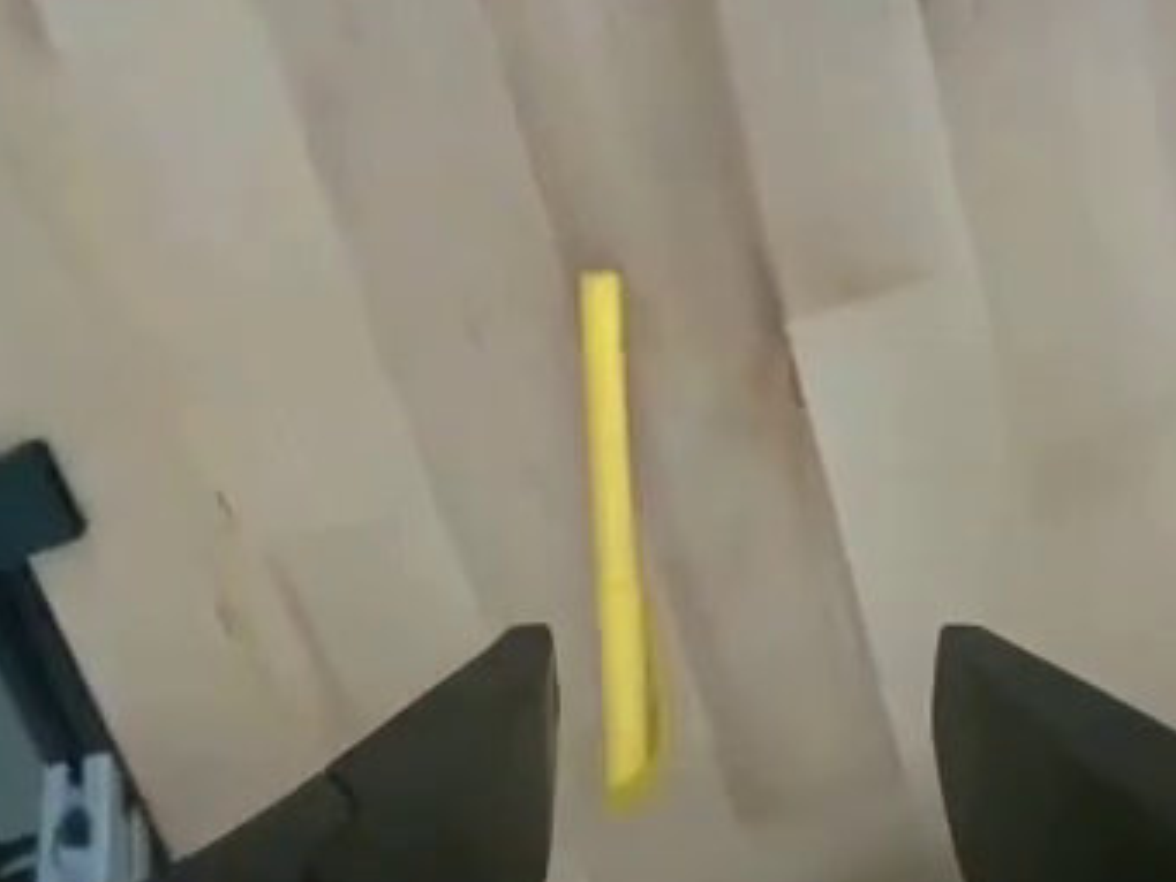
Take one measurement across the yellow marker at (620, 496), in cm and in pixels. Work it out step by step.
True size ~ 13.8 cm
Endpoints: (607, 270), (638, 801)
Size in the image = sqrt((638 - 607)**2 + (801 - 270)**2) = 532 px
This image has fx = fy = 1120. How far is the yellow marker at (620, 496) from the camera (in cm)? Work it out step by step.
Distance = focal length * true size / size in the image = 1120 * 13.8 / 532 = 29.1 cm
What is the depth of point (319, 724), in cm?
29.4
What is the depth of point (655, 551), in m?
0.28
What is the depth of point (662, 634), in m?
0.29
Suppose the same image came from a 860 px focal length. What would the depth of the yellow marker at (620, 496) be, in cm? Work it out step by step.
Distance = focal length * true size / size in the image = 860 * 13.8 / 532 = 22.3 cm
